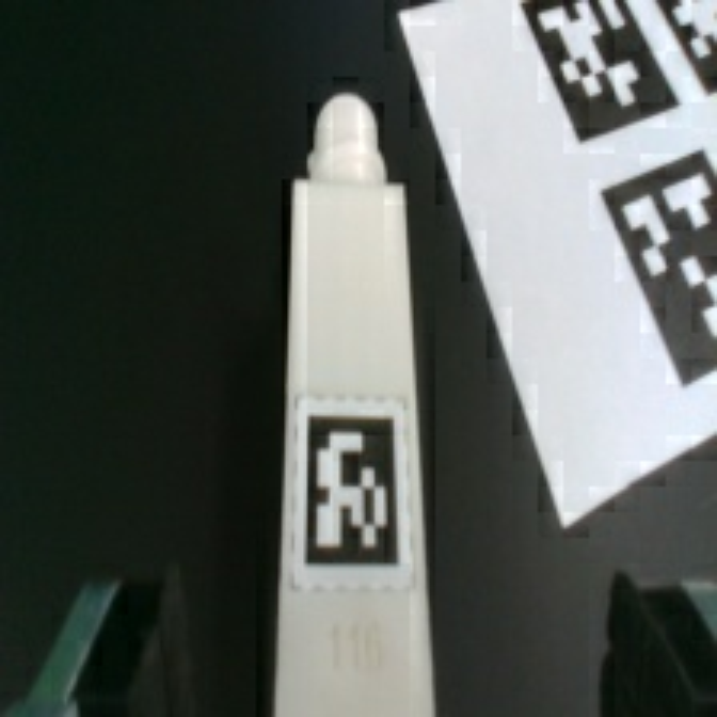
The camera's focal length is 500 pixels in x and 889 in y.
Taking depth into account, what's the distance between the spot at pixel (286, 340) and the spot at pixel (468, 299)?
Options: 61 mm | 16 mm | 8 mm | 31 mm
61 mm
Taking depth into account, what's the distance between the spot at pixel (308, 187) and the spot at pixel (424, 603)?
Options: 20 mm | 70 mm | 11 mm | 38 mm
70 mm
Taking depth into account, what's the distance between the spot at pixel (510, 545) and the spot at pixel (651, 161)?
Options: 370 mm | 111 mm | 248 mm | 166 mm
111 mm
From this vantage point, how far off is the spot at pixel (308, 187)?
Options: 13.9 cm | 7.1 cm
13.9 cm
